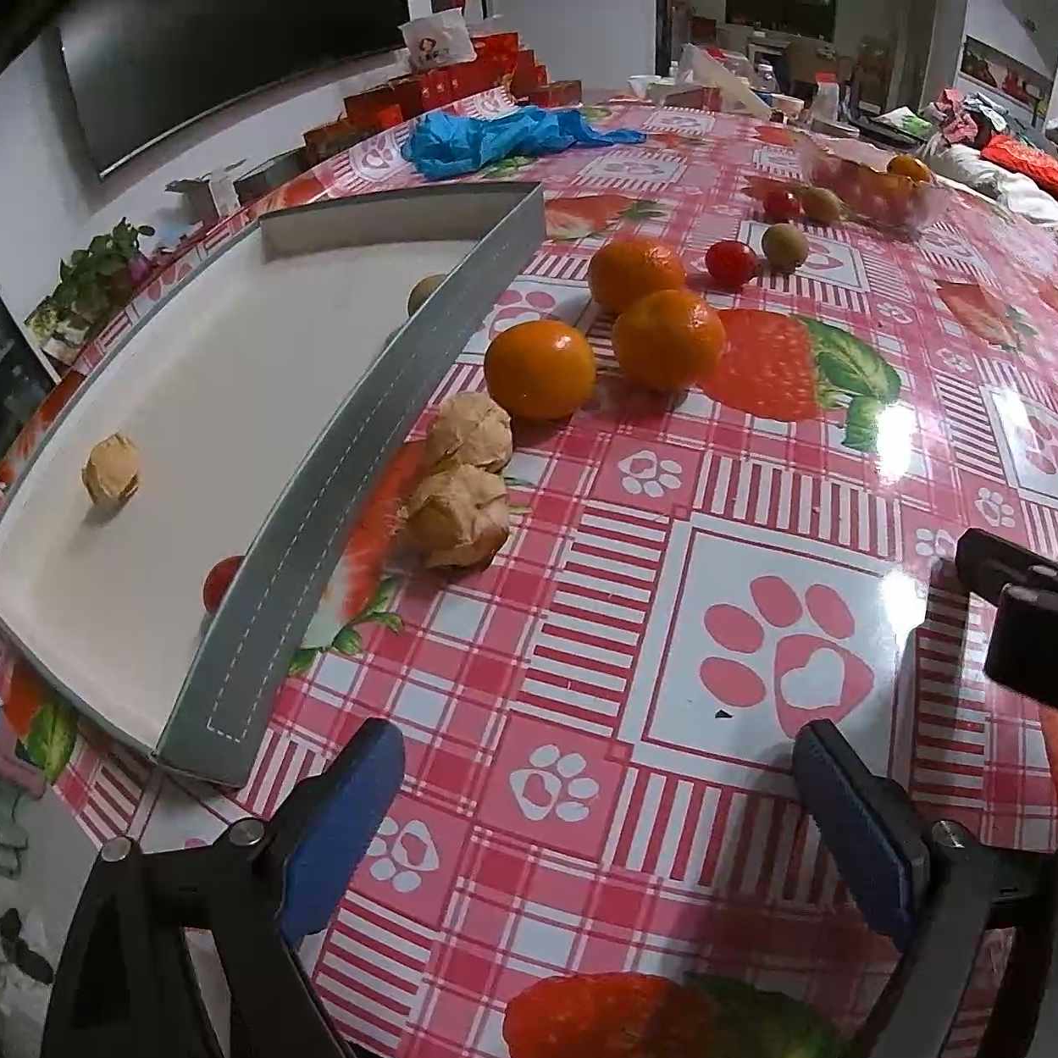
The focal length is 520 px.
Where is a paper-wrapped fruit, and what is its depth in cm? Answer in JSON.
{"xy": [457, 510], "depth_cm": 12.3}
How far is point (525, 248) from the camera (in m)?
0.216
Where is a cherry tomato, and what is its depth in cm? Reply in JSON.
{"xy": [213, 583], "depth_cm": 11.5}
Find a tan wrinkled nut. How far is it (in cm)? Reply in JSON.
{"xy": [472, 429], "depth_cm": 13.7}
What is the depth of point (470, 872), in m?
0.101
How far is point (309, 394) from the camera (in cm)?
17.7
